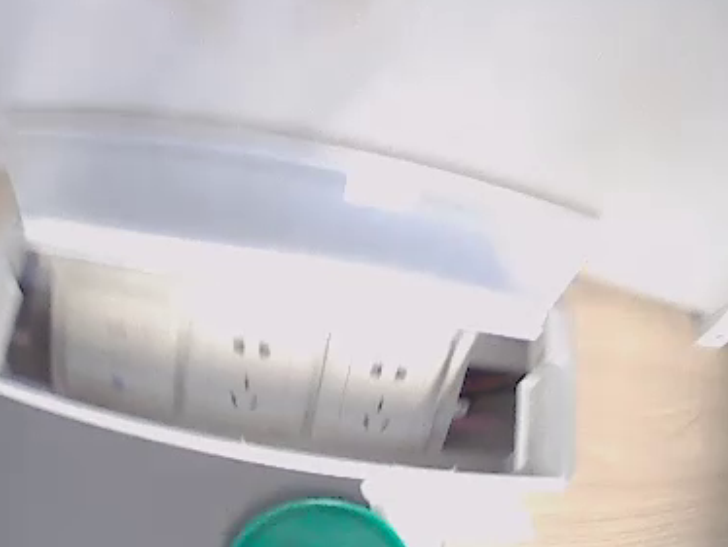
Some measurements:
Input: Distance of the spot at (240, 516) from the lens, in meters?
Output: Estimated at 0.220 m.
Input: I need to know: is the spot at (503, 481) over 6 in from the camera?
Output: yes
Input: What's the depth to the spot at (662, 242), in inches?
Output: About 10.3 in from the camera.
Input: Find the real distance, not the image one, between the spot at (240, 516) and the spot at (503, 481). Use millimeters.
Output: Best guess: 129 mm.
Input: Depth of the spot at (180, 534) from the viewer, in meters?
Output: 0.209 m from the camera.
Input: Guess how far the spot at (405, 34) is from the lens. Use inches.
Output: The spot at (405, 34) sits about 7.2 in away.
